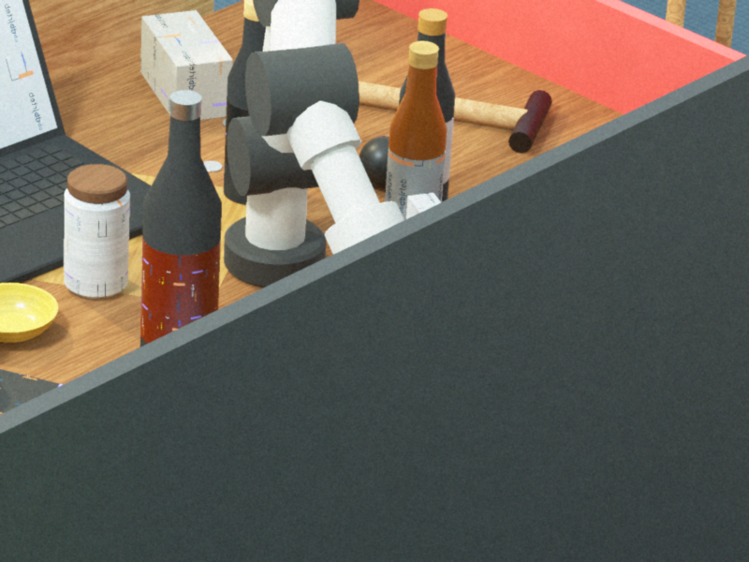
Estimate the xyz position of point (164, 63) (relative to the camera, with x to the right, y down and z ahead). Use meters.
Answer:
(-0.238, -0.246, 3.752)

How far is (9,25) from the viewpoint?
143.13 inches

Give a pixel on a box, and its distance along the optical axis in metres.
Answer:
[184, 60], 3.720 metres

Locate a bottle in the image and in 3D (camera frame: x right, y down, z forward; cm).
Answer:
(180, 230), at (-18.6, -4.8, 317.6)

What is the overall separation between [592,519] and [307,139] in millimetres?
483

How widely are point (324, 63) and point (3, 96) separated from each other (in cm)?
61.3

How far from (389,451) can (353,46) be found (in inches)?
42.23

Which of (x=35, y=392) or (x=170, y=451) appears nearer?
(x=170, y=451)

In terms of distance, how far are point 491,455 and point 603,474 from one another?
20.3 cm

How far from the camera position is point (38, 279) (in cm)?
343.0

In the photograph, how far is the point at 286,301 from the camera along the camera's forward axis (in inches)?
108.40

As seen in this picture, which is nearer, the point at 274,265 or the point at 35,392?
the point at 35,392

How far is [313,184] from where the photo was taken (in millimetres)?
3410

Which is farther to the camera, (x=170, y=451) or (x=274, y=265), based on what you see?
(x=274, y=265)

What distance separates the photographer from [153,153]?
3.681 meters

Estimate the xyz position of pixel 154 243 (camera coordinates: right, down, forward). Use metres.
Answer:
(-0.212, -0.036, 3.195)

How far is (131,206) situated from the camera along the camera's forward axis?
3549 millimetres

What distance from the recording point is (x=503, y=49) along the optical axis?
392.4cm

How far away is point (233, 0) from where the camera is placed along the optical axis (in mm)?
5859
